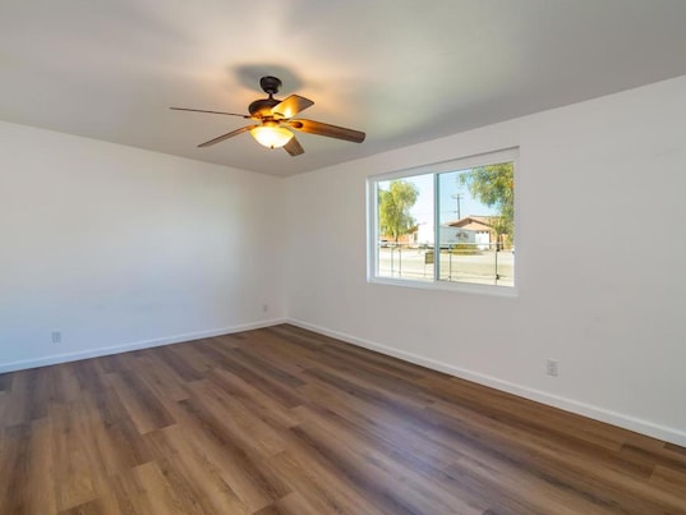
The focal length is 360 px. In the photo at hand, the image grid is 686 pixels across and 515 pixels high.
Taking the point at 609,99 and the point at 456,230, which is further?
the point at 456,230

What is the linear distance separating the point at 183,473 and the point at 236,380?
4.55ft

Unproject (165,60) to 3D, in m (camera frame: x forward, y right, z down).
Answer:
(2.22, -1.08, -1.21)

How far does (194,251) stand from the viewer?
492 cm

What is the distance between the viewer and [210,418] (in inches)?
108

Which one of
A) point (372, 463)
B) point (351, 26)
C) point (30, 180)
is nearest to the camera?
point (351, 26)

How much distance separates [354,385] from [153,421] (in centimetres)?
162

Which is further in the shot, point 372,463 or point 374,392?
point 374,392

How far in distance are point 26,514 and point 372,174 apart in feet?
12.7

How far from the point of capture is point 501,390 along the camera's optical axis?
3106 millimetres

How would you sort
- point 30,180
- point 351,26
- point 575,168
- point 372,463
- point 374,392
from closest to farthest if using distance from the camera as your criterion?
point 351,26, point 372,463, point 575,168, point 374,392, point 30,180

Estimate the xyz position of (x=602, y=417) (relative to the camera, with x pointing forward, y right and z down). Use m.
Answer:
(2.53, 1.87, 1.15)

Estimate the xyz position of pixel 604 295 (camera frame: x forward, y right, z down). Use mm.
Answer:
(2533, 1903, 277)

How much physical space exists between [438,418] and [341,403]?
0.78 meters

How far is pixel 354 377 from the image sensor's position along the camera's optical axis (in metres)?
3.50

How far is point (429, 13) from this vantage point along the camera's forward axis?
1704mm

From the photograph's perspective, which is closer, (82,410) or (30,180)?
(82,410)

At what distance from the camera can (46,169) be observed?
3900mm

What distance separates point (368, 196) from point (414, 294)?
1.38 meters

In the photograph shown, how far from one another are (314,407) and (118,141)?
3649 millimetres

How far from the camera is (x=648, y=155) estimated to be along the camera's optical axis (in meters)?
2.31

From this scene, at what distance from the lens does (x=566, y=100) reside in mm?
2560

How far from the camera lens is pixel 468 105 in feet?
8.94
